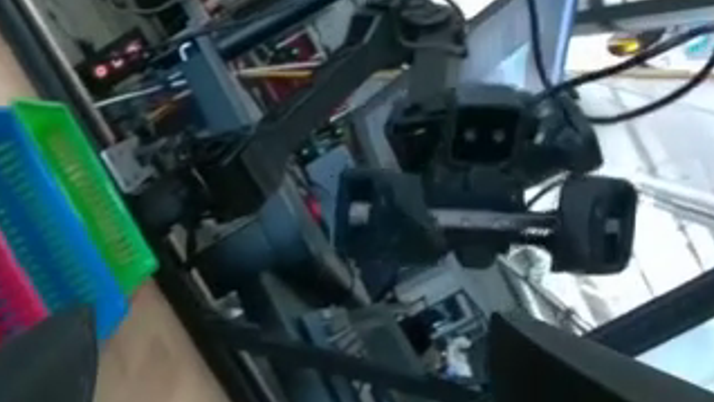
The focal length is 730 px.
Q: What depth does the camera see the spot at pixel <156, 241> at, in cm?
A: 80.8 centimeters.
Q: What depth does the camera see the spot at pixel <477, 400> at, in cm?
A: 84.3 centimeters.
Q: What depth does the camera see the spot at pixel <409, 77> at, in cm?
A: 76.1 centimeters.
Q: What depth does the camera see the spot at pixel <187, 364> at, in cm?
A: 75.4 centimeters.
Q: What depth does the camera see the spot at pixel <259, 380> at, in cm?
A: 89.2 centimeters.
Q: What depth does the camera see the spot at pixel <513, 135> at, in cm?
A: 47.2 centimeters.
